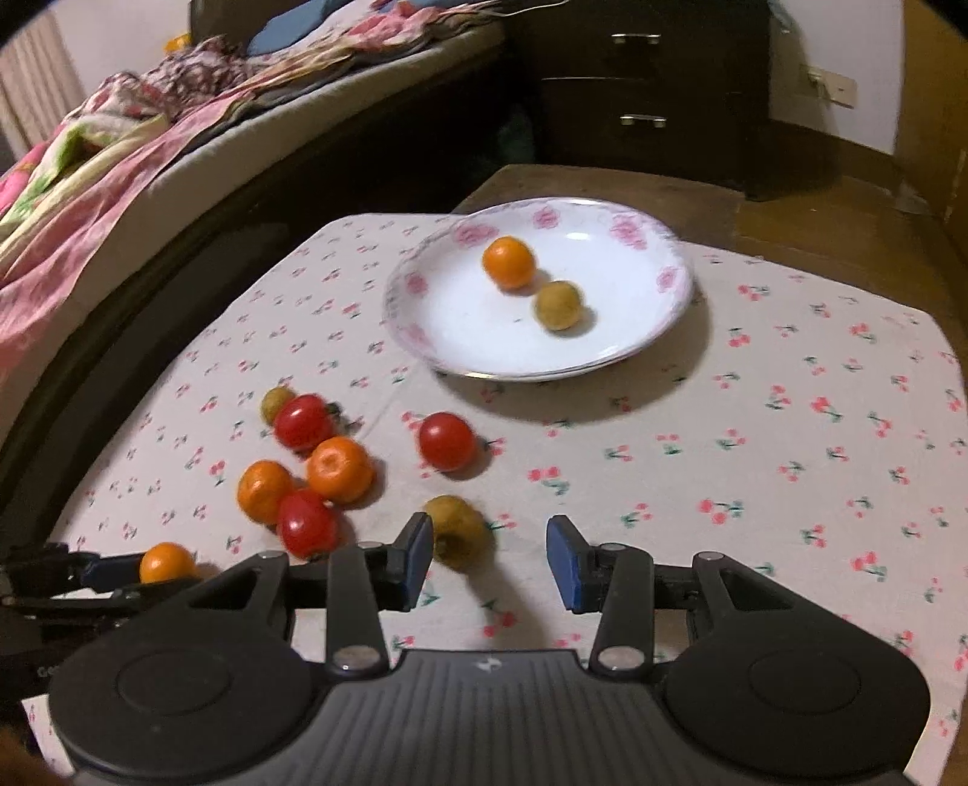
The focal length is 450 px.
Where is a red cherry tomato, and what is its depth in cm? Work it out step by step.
Location: (448, 443)
Edge pixels: (424, 419), (468, 463)
Size in pixels = sqrt((468 - 424)^2 + (463 - 419)^2) = 62 px
Physical size: about 3.0 cm
Depth = focal length * physical size / size in pixels = 450 * 3.0 / 62 = 21.8 cm
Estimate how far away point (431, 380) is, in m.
0.26
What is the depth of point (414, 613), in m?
0.18
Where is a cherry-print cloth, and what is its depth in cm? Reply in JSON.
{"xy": [791, 432], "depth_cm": 18.9}
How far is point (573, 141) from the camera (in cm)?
89.3
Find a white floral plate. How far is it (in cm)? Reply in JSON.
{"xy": [445, 312], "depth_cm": 28.3}
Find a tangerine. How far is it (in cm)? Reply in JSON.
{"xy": [509, 260], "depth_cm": 27.4}
